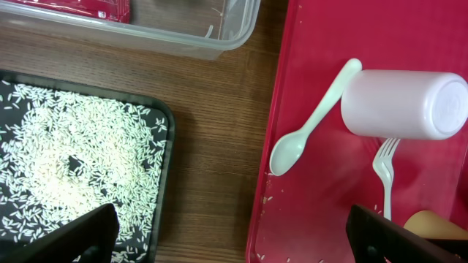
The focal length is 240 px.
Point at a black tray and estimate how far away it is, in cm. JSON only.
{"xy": [12, 77], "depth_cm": 21.0}
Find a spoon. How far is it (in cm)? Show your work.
Position in the image: (288, 149)
Opposite edges: (271, 172), (356, 58)
Size in pixels = sqrt((356 - 271)**2 + (172 - 58)**2) = 142 px
Real size ~ 15.8 cm
Depth = focal length * real size / size in pixels = 240 * 15.8 / 142 = 26.7 cm
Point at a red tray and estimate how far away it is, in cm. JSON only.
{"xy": [400, 33], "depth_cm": 27.9}
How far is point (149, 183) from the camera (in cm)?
24.1
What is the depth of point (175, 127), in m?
0.243
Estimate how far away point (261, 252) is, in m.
0.274
